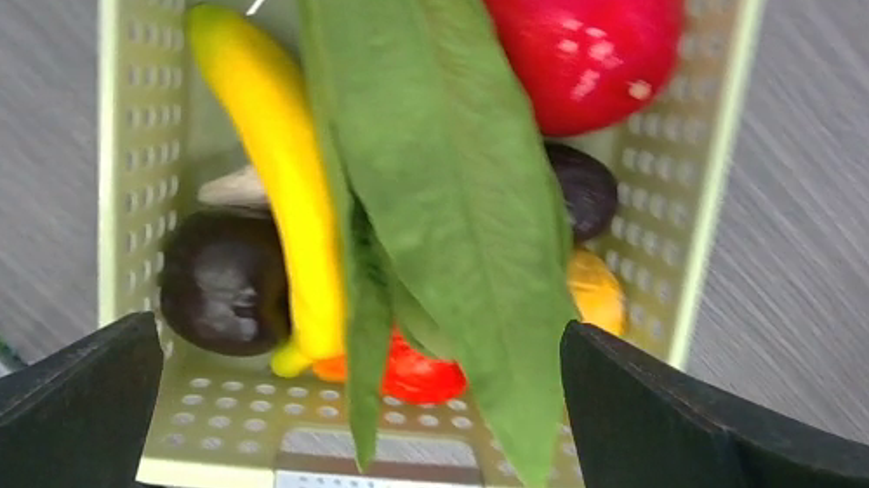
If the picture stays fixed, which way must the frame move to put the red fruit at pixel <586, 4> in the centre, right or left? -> Right.
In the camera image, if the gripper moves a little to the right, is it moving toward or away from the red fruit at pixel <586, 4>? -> Toward.
